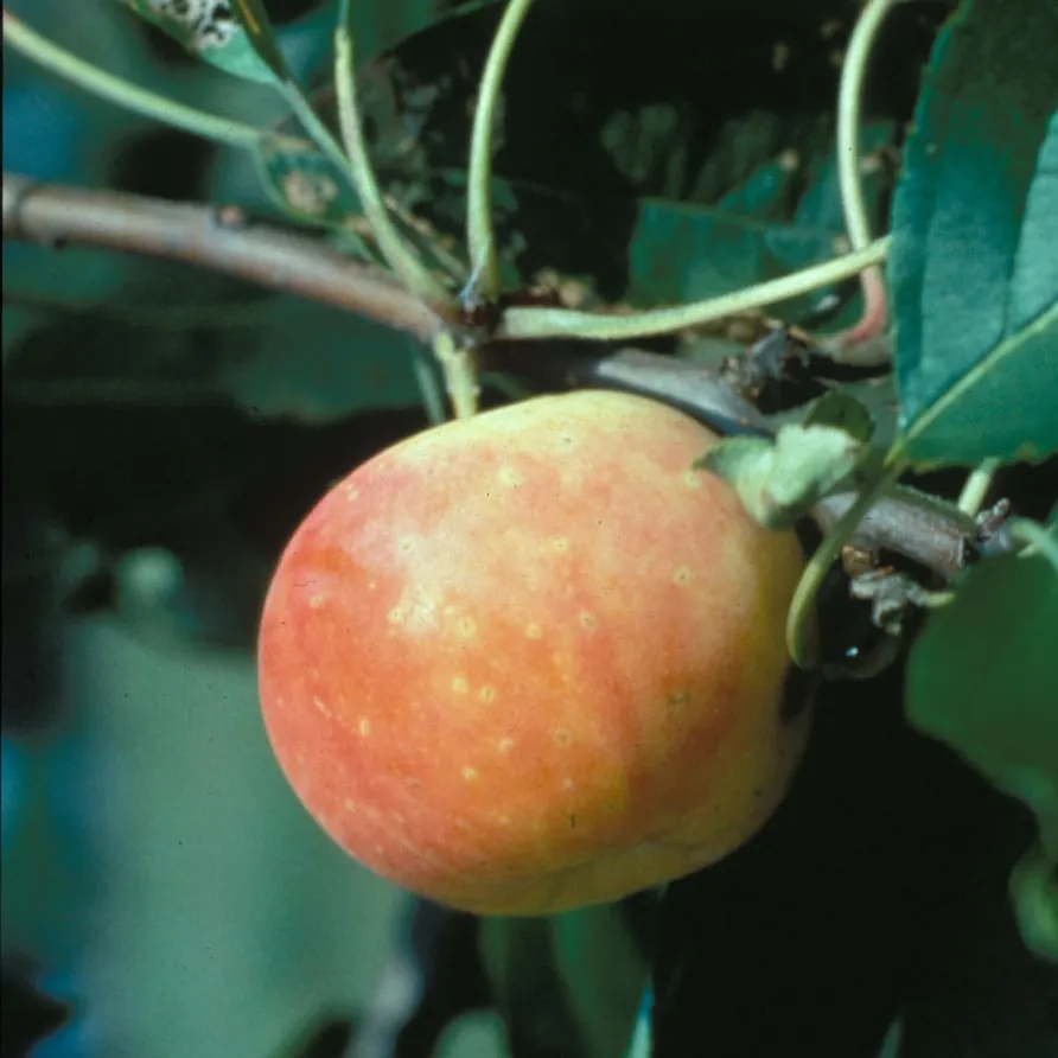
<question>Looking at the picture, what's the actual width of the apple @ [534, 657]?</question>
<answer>6.3 centimetres.</answer>
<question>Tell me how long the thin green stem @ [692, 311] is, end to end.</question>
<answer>4.9 centimetres.</answer>
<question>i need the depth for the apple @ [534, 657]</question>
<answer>22.7 centimetres.</answer>
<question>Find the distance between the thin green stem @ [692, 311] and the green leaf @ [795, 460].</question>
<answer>5.0 centimetres.</answer>
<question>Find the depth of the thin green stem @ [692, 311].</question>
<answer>25.0 centimetres.</answer>
